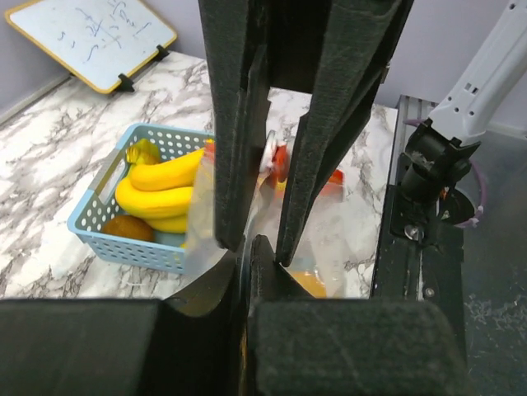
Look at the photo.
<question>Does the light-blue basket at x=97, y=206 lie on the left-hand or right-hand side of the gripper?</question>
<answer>left</answer>
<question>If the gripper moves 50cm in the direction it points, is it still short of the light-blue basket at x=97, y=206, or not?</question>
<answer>no</answer>
